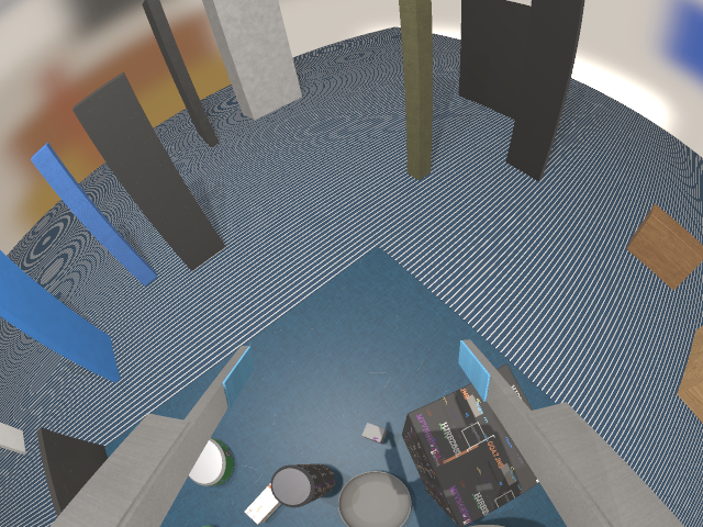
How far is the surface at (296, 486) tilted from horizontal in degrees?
0
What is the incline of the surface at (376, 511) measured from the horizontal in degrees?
0
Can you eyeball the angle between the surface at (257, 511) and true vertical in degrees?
90
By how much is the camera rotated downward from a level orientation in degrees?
54
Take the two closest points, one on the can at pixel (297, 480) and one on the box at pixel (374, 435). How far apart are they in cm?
7.3
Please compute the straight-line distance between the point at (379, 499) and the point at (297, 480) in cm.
15.8
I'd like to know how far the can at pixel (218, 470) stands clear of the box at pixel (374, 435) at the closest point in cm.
22.2
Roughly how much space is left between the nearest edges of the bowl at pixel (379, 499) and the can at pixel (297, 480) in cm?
1.5
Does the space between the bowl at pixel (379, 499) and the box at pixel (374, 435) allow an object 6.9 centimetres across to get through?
no
